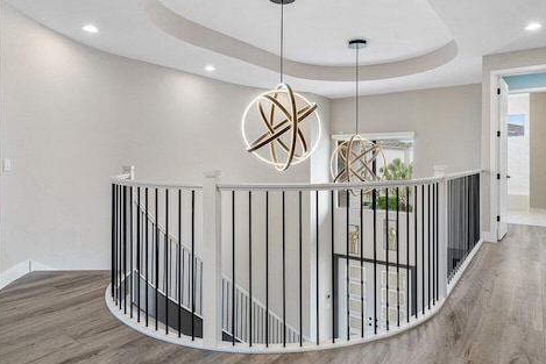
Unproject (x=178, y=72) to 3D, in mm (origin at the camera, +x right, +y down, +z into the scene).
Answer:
(-1334, -1564, 5328)

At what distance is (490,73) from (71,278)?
5196 mm

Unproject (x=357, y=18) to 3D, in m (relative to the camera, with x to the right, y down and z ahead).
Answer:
(0.92, -1.78, 3.95)

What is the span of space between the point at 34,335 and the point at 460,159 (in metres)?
6.35

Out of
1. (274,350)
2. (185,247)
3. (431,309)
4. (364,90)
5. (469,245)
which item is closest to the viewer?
(274,350)

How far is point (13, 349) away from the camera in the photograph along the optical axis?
234 centimetres

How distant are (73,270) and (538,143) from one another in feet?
26.8

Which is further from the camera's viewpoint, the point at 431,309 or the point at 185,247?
the point at 185,247

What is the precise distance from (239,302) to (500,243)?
4.34 m

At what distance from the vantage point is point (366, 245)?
6782mm

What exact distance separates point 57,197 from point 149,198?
1.25 m

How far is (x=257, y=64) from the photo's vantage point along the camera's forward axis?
16.7 feet

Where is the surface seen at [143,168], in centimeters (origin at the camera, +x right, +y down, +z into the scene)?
(-168, -19, 496)

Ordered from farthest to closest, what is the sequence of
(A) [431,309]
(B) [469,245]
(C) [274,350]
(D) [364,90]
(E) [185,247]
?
(D) [364,90] → (E) [185,247] → (B) [469,245] → (A) [431,309] → (C) [274,350]

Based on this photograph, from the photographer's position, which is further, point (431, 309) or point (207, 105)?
point (207, 105)

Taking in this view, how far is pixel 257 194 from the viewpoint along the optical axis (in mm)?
7309

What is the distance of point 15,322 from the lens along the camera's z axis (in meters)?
2.70

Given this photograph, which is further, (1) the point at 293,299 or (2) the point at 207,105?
(1) the point at 293,299

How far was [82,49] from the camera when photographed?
418 centimetres

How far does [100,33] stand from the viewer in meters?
3.82

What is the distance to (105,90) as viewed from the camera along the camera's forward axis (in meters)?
4.47

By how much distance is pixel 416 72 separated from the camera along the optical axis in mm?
5519

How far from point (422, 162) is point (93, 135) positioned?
5.40 metres
